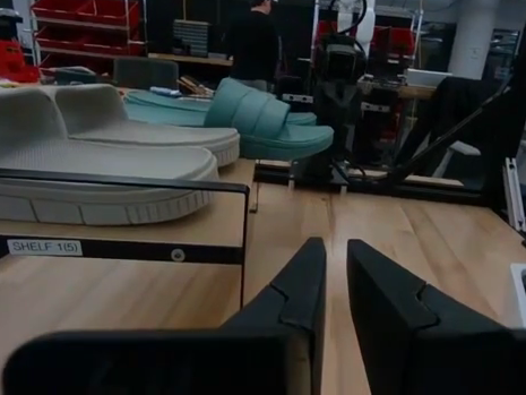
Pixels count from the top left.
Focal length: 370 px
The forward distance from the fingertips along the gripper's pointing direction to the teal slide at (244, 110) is 29 centimetres.
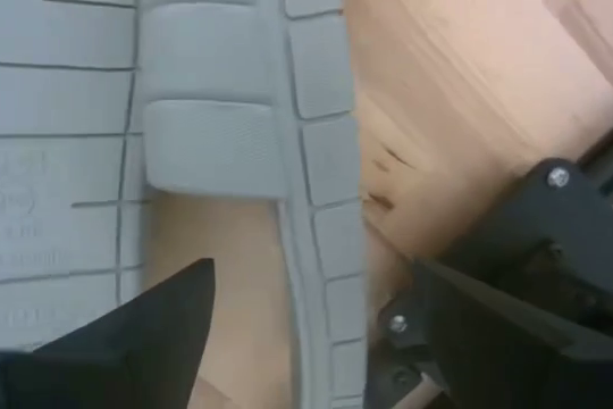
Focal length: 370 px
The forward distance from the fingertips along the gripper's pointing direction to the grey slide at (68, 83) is 5 centimetres.
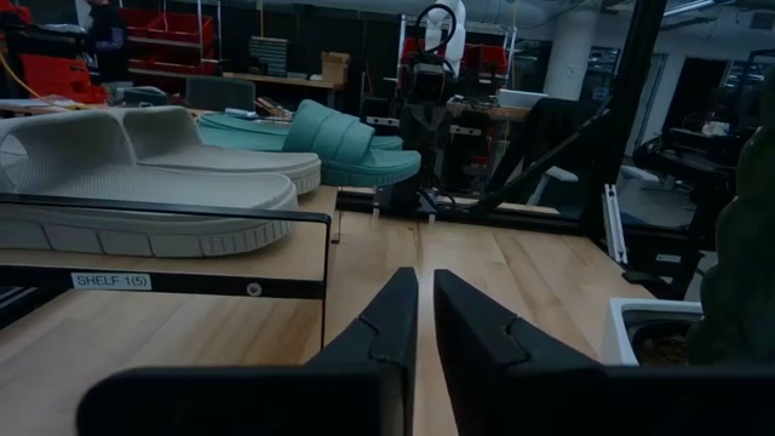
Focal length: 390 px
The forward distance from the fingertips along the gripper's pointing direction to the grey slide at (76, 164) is 14 centimetres.
